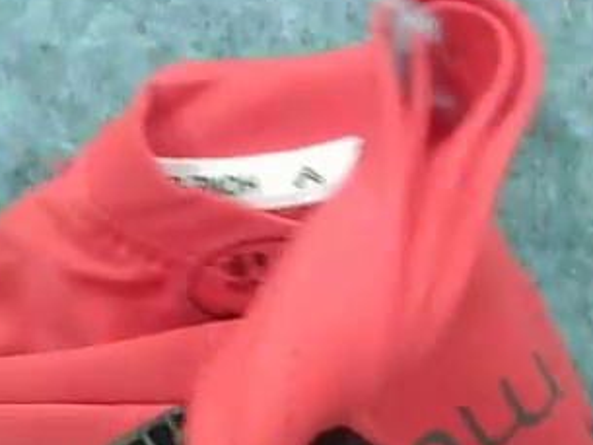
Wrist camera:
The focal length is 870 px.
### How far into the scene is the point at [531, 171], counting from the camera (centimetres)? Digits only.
19.6

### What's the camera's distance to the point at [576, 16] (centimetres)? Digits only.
19.7

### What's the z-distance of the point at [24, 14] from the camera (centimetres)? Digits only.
18.1

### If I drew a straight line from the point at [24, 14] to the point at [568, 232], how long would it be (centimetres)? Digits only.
12.5

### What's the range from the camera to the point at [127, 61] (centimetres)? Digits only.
18.4

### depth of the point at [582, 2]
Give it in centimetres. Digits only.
19.7

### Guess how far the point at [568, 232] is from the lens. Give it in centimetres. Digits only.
19.8

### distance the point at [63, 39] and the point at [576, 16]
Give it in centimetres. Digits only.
11.0

